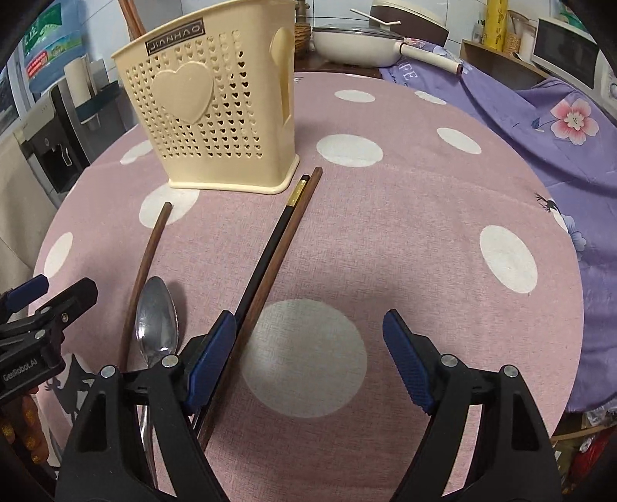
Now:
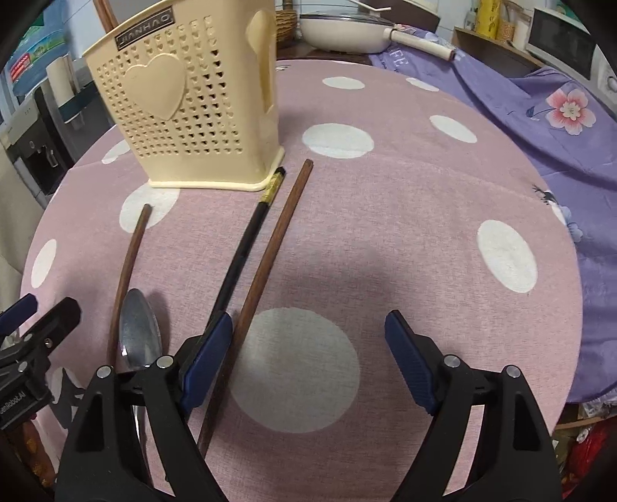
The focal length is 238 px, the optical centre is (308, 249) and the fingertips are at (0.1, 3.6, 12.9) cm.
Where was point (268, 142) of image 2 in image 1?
[286, 149]
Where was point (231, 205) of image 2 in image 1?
[249, 206]
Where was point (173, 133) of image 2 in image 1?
[197, 136]
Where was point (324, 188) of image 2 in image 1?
[336, 193]
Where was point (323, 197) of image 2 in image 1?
[335, 201]
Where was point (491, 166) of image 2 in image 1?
[494, 175]
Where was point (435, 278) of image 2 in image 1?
[438, 276]
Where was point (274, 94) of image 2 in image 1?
[292, 105]
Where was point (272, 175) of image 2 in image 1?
[289, 180]
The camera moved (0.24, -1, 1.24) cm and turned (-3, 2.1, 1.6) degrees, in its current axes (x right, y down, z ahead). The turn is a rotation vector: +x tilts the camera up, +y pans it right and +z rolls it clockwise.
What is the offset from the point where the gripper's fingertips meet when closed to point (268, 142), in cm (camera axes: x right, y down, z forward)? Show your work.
In image 1: (286, 149)
Lens distortion: small
Without the rotation = (286, 149) rotated by (3, -2.1, -1.6) degrees = (273, 134)
Shift in y = 134 - 142 = -8 px, too small to triangulate
Depth ≈ 16.5 cm
Right of the camera ≈ -3.0 cm
Down from the camera ≈ -8.0 cm
From the fingertips = (right, down, depth) - fingertips = (-3.0, -8.0, 16.5) - (0.1, 3.6, 12.9) = (-3.1, -11.6, 3.6) cm
Between the fingers? no
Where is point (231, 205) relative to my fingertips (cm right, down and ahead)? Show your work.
In image 1: (249, 206)
Lens distortion: too large to triangulate
Depth ≈ 17.3 cm
Right of the camera ≈ -5.8 cm
Down from the camera ≈ -3.3 cm
From the fingertips = (right, down, depth) - fingertips = (-5.8, -3.3, 17.3) - (0.1, 3.6, 12.9) = (-5.9, -6.9, 4.4) cm
Between the fingers? no
